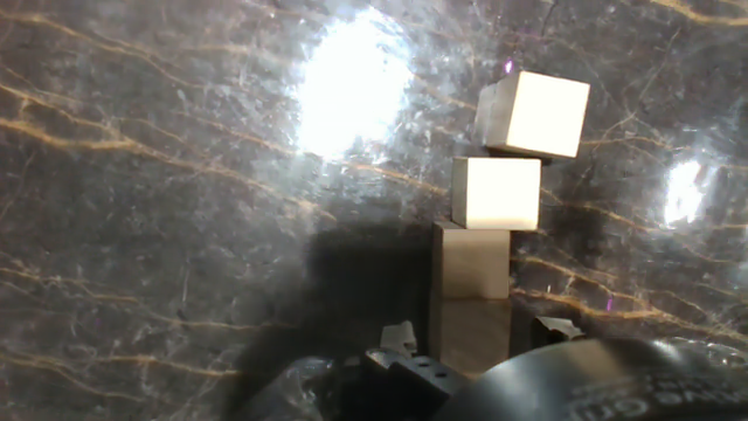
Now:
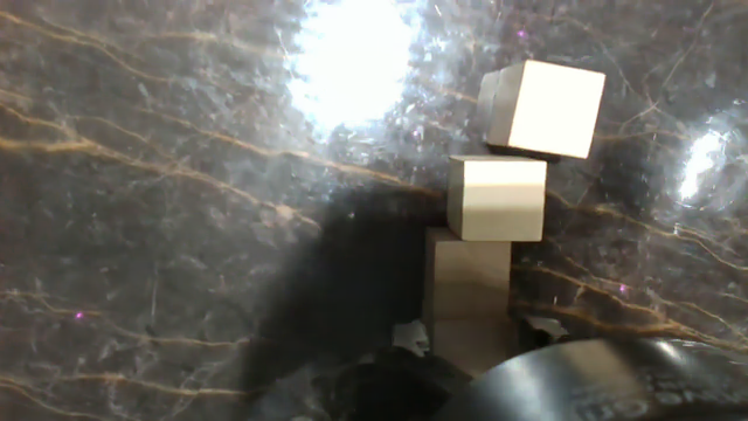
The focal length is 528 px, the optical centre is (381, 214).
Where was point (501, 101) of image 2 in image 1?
[499, 106]
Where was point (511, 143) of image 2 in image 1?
[509, 142]
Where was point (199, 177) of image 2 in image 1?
[230, 174]
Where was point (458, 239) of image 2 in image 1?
[463, 227]
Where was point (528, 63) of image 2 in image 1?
[523, 74]
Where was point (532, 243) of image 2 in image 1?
[528, 234]
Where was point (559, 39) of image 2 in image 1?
[548, 56]
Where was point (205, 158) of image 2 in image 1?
[235, 157]
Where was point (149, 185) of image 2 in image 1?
[184, 181]
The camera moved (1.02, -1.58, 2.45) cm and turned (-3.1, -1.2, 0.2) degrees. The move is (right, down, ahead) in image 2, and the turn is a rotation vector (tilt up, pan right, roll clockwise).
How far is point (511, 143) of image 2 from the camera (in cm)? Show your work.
Same point in image 1: (509, 142)
Lens distortion: small
Without the rotation = (509, 142) rotated by (3.1, 1.2, -0.2) degrees = (522, 112)
Shift in y = 112 − 143 = -31 px
Pixels from centre = 112 − 214 = -102 px
Depth = (focal length × move down − pixels from centre × move ahead) ÷ shift = (528 × (-1.58) − (-102) × 2.45) ÷ (-31) = (-834.24 − (-249.9)) ÷ (-31) = -584.34 ÷ (-31) = 18.8 cm
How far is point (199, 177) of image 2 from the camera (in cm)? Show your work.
Same point in image 1: (230, 174)
Lens distortion: small
Without the rotation = (230, 174) rotated by (3.1, 1.2, -0.2) degrees = (241, 146)
Shift in x = 241 − 199 = 42 px
Pixels from centre = 241 − 381 = -140 px
Depth = (focal length × move right − pixels from centre × move ahead) ÷ shift = (528 × 1.02 − (-140) × 2.45) ÷ 42 = (538.56 − (-343)) ÷ 42 = 881.56 ÷ 42 = 21.0 cm
